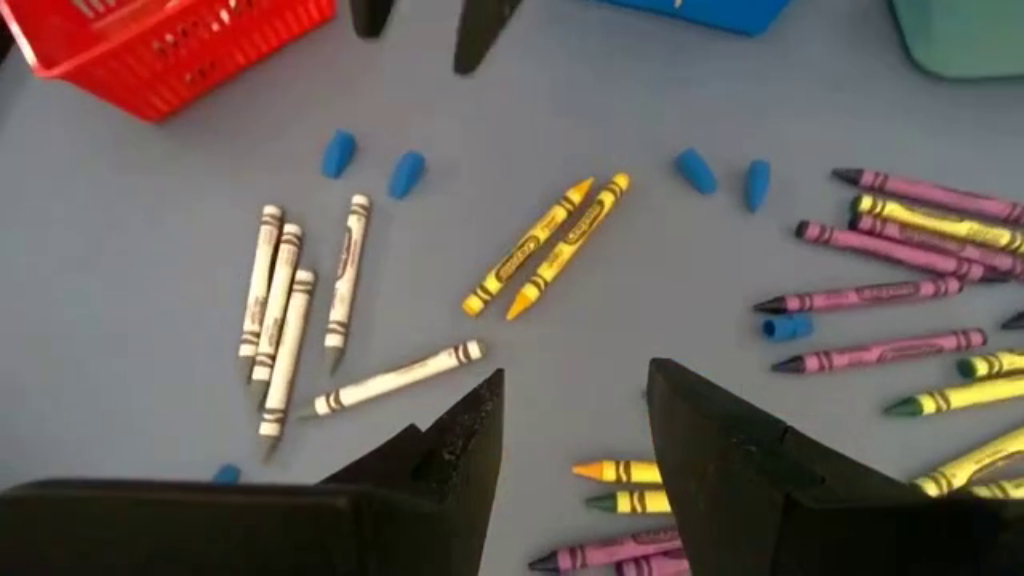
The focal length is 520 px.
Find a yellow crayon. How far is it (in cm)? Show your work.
Position in the image: (535, 237)
Edge pixels: (465, 312), (591, 177)
Span in the image = √((591 − 465)² + (312 − 177)²) = 185 px
True span ≈ 9.0 cm
Distance = focal length × true span ÷ span in the image = 520 × 9.0 ÷ 185 = 25.3 cm
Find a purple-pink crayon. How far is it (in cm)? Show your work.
Position in the image: (908, 349)
Edge pixels: (772, 369), (985, 336)
Span in the image = √((985 − 772)² + (369 − 336)²) = 216 px
True span ≈ 9.2 cm
Distance = focal length × true span ÷ span in the image = 520 × 9.2 ÷ 216 = 22.1 cm
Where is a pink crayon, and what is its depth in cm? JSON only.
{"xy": [660, 541], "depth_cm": 20.6}
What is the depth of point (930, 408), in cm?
21.5
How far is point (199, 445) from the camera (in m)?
0.232
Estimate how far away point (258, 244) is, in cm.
25.4
